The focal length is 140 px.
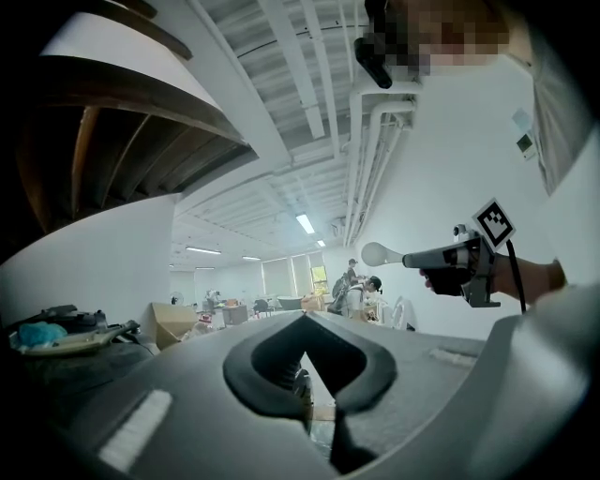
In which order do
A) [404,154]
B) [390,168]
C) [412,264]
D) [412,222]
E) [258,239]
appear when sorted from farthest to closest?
[258,239] > [390,168] > [412,222] > [404,154] > [412,264]

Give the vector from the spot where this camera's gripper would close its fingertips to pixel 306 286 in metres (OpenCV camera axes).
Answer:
(0.173, 1.469, 4.582)

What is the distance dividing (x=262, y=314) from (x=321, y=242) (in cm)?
269.0

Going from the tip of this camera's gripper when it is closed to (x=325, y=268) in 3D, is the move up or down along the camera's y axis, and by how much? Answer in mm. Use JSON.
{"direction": "down", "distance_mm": 865}

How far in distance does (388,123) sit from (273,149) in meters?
1.007

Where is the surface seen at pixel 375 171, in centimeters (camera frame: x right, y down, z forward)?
(90.0, -85.5, 148.7)

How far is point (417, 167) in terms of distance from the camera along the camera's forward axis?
2.999ft

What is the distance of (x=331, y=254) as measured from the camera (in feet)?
15.872

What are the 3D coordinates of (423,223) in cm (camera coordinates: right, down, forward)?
(111.5, -16.7, 104.8)

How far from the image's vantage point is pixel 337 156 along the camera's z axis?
1.192 m

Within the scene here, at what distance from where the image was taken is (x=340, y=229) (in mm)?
3837

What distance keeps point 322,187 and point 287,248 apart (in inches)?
109.86

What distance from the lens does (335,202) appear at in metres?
2.763

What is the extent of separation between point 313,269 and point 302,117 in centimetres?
432.7

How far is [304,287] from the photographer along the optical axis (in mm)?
4697

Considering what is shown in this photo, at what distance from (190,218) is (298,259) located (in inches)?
137.57

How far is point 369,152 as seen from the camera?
112.2cm

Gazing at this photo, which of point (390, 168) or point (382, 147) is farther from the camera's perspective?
point (390, 168)

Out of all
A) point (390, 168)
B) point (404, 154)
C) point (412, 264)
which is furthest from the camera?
point (390, 168)

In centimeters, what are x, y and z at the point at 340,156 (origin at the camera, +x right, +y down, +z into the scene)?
(49.3, -105.9, 155.4)

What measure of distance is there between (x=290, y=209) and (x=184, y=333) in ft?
7.919

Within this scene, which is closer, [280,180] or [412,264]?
[412,264]

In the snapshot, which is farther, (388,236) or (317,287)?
(317,287)

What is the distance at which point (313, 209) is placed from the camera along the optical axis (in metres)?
2.904

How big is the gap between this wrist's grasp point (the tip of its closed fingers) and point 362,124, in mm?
1366

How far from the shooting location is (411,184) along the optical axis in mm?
1094

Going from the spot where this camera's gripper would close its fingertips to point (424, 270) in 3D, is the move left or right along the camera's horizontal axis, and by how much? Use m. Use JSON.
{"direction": "right", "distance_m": 0.206}
